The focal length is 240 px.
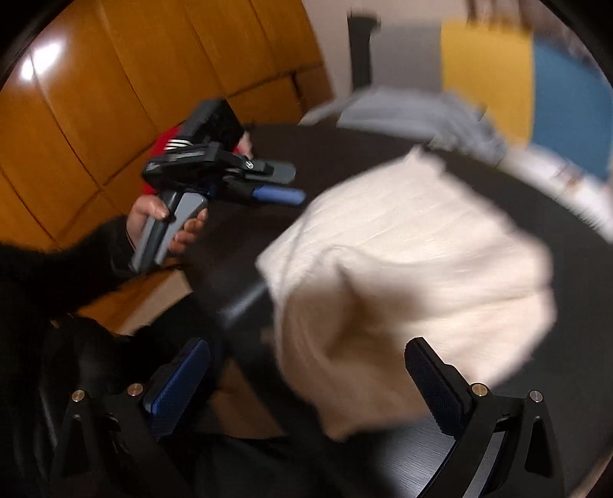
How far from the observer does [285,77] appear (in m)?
1.033

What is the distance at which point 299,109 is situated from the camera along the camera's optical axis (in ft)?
3.956

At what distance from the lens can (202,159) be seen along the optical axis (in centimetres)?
15.2

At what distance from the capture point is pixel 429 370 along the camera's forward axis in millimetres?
80

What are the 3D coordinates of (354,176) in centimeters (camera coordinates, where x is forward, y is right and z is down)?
(37.6, 8.3, -15.7)

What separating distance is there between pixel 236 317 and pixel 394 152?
15.66 inches

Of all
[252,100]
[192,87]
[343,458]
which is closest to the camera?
[343,458]

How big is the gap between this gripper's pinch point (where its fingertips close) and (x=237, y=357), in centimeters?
15.6

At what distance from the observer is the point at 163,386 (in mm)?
69

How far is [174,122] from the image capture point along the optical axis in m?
0.844

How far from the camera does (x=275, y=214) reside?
0.373 m

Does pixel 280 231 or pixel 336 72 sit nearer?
pixel 280 231

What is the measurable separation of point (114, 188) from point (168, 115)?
1.438ft

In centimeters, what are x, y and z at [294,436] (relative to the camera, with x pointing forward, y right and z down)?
(17.8, -1.1, 15.5)

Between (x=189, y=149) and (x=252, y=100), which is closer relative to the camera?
(x=189, y=149)

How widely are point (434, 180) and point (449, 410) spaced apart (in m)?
0.303

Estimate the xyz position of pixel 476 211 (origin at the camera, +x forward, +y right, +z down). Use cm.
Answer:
(23.1, 21.2, -7.1)

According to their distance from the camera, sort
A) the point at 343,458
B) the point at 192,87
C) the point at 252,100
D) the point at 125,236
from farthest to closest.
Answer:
1. the point at 252,100
2. the point at 192,87
3. the point at 125,236
4. the point at 343,458

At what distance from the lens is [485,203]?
0.841 feet

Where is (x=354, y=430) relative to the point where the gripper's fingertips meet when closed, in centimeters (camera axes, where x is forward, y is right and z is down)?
(3.5, 4.0, 10.2)

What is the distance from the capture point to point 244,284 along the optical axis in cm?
30.6

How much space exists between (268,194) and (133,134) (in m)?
1.077

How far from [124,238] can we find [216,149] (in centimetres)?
16.1

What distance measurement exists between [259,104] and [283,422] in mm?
1378

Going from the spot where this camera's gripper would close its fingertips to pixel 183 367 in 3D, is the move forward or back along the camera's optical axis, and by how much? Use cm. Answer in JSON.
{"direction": "back", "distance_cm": 4.6}

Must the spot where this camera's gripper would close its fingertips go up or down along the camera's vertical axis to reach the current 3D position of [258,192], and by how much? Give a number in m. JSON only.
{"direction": "up", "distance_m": 0.114}

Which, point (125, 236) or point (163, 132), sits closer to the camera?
point (125, 236)
